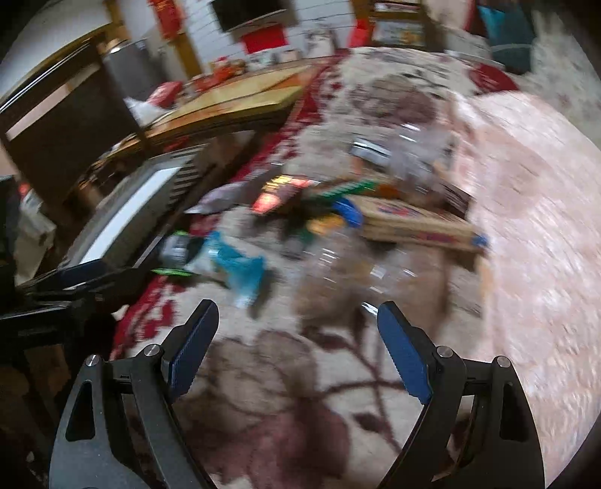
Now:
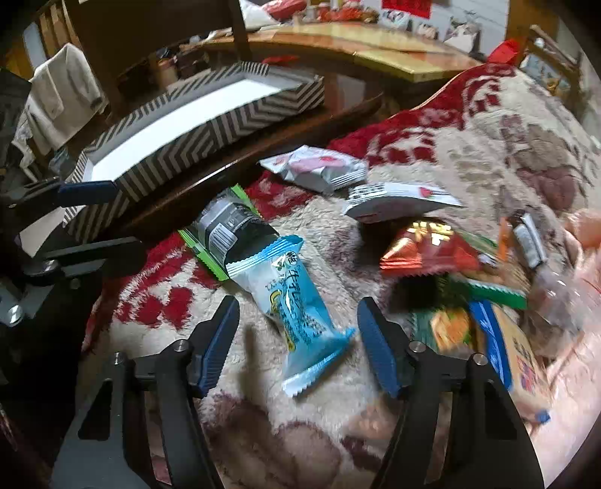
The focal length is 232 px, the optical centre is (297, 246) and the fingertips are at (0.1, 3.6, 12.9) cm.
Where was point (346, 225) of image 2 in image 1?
[245, 215]
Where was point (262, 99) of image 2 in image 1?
[175, 175]
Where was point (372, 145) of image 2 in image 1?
[253, 168]
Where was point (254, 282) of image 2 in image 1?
[202, 263]
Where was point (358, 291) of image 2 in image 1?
[264, 242]
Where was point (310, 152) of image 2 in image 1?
[216, 190]
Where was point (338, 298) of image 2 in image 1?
[254, 252]
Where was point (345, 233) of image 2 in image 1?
[246, 219]
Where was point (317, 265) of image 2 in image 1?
[236, 243]
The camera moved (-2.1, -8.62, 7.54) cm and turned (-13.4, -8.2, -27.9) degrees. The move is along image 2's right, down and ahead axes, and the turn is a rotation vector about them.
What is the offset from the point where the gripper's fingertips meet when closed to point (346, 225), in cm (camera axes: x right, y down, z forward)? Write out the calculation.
Same point in image 1: (245, 215)
Lens distortion: small
Corrected for the turn = (245, 215) rotated by (13.4, 8.2, 27.9) degrees = (310, 146)
Disparity in y = 146 - 225 = -79 px
Pixels from centre = 146 - 246 = -100 px
Depth = (focal length × move down - pixels from centre × move ahead) / disparity = (232 × (-8.62) - (-100) × 7.54) / (-79) = (-1999.84 - (-754)) / (-79) = -1245.84 / (-79) = 15.8 cm
Right of the camera = (x - centre x) × depth / focal length = (346 - 297) × 15.8 / 232 = 3.3 cm
Down from the camera = (y - centre y) × depth / focal length = (225 - 246) × 15.8 / 232 = -1.4 cm
Offset = (right, down, depth) - fingertips = (3.3, -1.4, 15.8) - (0.1, 3.6, 12.9) = (3.2, -5.0, 2.9) cm
Would closing now pinch that exact spot? no
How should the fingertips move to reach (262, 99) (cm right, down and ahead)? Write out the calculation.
Same point in image 1: (175, 175)
Lens distortion: too large to triangulate
Depth ≈ 19.7 cm
Right of the camera ≈ -3.5 cm
Down from the camera ≈ -14.6 cm
Offset = (right, down, depth) - fingertips = (-3.5, -14.6, 19.7) - (0.1, 3.6, 12.9) = (-3.6, -18.2, 6.8) cm
Would closing now pinch that exact spot? no
